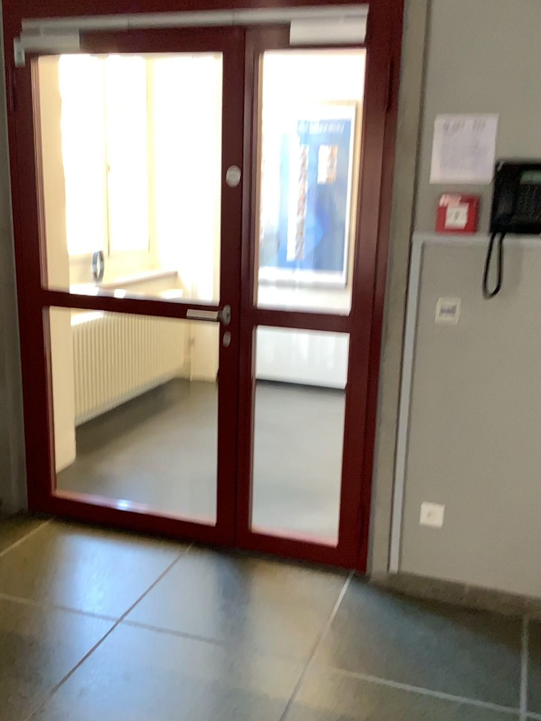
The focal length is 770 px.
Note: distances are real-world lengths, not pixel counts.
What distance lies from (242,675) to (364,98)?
207cm

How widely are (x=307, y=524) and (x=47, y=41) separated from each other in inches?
94.2

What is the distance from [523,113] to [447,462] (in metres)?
1.29

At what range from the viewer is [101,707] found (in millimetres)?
2334

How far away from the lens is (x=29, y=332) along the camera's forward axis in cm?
347

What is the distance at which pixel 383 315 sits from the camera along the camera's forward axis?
2894 millimetres

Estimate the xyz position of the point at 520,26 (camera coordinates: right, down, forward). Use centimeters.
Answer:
(83, -111, 256)

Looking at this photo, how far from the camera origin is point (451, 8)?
2625 millimetres

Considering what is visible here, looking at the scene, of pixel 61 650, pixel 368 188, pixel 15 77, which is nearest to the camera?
pixel 61 650

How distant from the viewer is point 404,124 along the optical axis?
276 centimetres

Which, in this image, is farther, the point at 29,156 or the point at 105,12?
the point at 29,156

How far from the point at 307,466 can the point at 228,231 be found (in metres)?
1.63

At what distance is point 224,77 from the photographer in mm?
2954

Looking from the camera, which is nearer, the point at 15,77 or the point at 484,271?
the point at 484,271

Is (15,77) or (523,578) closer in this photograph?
(523,578)

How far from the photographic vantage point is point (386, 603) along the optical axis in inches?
117

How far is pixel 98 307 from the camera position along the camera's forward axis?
3.29 meters

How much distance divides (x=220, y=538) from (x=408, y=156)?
1768 millimetres

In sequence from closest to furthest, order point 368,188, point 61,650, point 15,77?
point 61,650 → point 368,188 → point 15,77

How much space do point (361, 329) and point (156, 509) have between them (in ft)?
4.47

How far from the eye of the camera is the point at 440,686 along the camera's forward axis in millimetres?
2492

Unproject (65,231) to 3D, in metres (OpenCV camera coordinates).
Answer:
(-1.09, -0.68, 4.07)

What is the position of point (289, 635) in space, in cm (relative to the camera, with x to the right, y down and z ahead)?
(7, 99, 275)
